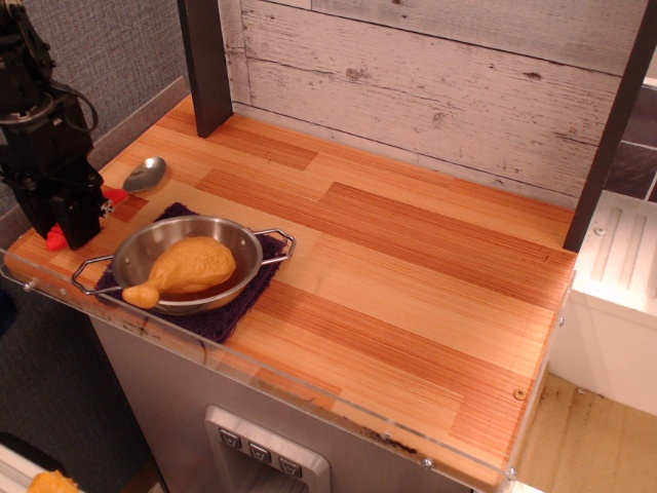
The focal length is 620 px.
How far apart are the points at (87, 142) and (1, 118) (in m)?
0.064
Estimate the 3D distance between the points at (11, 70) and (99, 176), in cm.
8.1
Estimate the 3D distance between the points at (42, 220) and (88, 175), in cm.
7.4
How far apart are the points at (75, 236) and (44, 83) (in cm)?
10.8
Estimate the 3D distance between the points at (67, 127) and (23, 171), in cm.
4.2
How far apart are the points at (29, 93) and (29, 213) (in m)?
0.103
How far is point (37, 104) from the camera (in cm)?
39.3
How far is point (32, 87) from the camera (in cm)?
38.8
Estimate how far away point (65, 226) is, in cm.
44.1
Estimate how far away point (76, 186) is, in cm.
42.7
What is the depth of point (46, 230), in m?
0.468
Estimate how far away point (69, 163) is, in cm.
42.9
